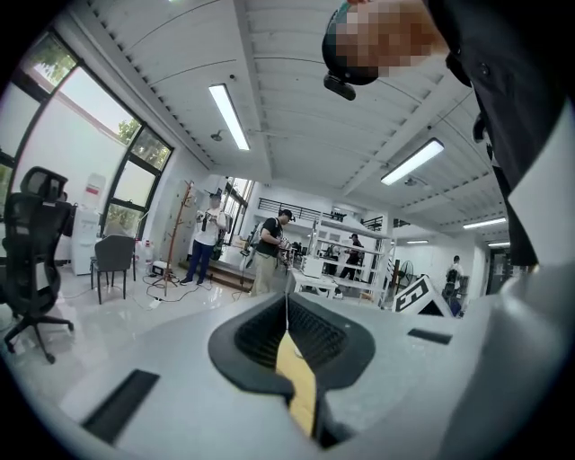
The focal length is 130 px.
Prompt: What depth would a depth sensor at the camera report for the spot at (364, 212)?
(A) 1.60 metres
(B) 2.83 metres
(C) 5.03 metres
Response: (C)

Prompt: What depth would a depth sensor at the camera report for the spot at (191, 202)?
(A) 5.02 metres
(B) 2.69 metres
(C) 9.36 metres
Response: (B)

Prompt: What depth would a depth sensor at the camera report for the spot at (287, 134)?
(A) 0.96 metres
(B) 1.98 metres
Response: (B)

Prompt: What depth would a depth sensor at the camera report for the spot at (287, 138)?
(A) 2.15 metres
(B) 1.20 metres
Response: (A)

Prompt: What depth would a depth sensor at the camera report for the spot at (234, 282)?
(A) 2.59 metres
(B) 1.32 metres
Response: (A)

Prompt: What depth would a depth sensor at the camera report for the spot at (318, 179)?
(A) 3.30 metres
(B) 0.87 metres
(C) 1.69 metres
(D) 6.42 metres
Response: (A)

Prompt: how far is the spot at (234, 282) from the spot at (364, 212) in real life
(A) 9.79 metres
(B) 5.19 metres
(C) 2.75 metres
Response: (B)

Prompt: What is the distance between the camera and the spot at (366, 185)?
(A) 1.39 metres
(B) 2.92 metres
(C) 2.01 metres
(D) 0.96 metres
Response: (B)

